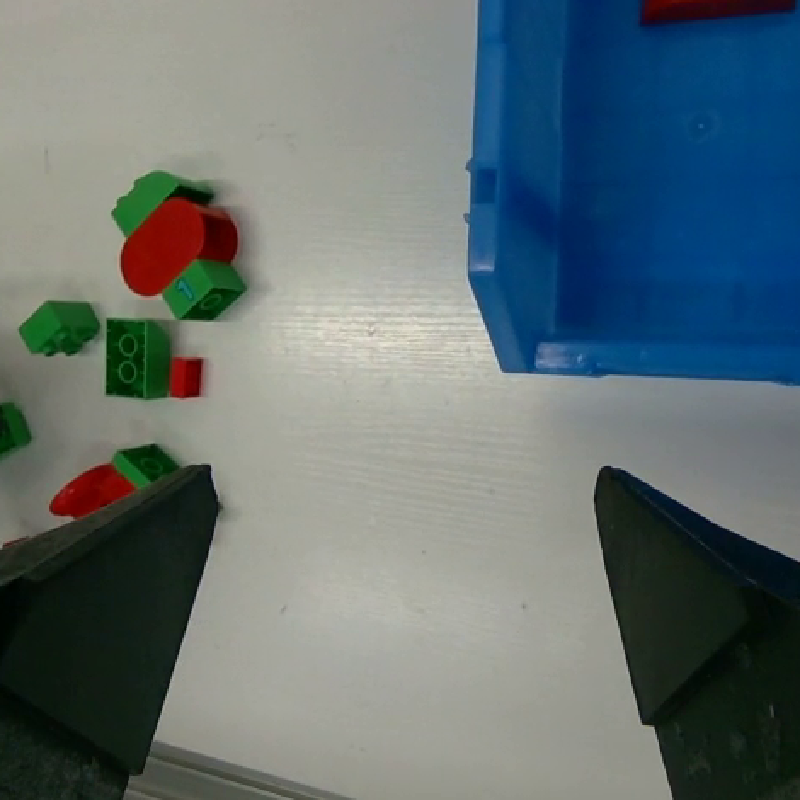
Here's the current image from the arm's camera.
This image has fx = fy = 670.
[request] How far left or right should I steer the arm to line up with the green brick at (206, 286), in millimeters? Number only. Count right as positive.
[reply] -115
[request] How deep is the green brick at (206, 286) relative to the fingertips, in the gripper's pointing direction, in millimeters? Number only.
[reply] 195
